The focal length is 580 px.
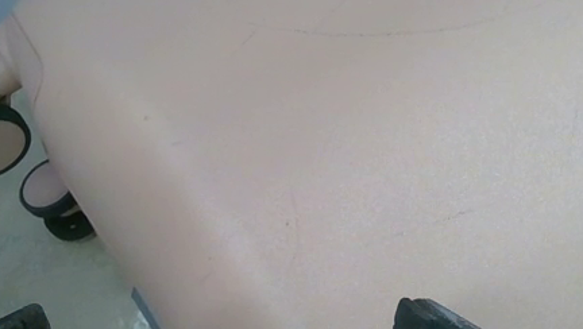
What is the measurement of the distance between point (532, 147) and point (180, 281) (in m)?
0.16

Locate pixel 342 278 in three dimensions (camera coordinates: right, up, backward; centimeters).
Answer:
(1.9, -4.5, -22.6)

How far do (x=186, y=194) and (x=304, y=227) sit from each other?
5.4cm

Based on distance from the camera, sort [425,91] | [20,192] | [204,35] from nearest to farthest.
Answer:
[425,91]
[204,35]
[20,192]

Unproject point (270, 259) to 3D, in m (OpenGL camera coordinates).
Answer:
(-0.009, -0.038, -0.232)

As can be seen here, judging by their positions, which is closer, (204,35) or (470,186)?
(470,186)

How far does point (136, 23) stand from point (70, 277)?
10.51 inches

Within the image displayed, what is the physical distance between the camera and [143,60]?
0.28 metres

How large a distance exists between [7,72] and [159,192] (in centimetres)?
13.3

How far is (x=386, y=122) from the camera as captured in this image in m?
0.25

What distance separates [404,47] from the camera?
0.27 meters

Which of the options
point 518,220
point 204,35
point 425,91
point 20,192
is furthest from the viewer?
point 20,192

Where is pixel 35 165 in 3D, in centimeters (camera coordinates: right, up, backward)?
(-23.4, -0.1, -52.1)

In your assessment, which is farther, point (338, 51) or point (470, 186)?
point (338, 51)

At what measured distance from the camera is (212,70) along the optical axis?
0.900 ft

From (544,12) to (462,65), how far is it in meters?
0.05

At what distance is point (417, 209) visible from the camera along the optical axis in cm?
23.5

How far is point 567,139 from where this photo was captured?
0.798ft

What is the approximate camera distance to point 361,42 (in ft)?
0.89

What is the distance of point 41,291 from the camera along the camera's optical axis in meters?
0.47

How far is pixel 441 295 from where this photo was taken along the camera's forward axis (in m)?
0.22

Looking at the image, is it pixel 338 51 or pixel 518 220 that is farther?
pixel 338 51

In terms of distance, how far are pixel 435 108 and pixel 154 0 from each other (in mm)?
150
